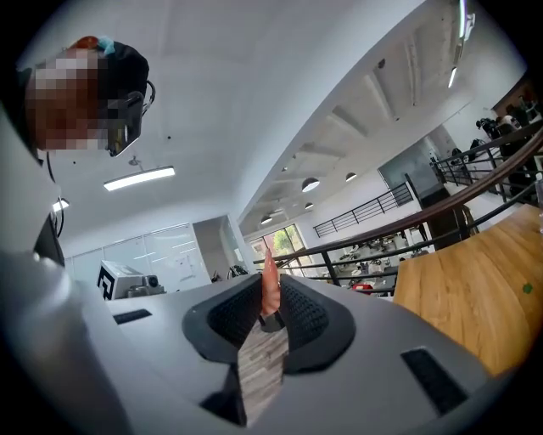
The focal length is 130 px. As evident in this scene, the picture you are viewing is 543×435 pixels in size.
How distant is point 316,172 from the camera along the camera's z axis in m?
4.925

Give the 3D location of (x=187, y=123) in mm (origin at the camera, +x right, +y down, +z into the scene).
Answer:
(-1343, -1498, 1549)

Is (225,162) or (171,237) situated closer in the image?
(171,237)

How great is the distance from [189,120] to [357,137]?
5096 mm

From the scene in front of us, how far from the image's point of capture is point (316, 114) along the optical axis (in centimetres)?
82.4

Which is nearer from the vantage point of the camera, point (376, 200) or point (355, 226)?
point (376, 200)

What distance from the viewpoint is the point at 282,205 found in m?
5.913

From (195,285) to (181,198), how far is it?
5.850 feet

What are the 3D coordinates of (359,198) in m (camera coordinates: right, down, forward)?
(3.741, -0.842, 4.854)

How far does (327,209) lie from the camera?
629.1 centimetres

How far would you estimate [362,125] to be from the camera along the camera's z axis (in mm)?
3175

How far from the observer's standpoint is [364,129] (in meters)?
3.371

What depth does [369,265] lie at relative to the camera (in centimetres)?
420.2

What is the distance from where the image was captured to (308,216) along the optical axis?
276.84 inches

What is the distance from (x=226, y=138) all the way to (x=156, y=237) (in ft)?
7.629

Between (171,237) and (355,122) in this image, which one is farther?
(355,122)

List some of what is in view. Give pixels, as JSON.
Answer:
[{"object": "shrimp", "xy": [269, 281]}]

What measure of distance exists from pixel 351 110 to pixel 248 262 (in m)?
4.710
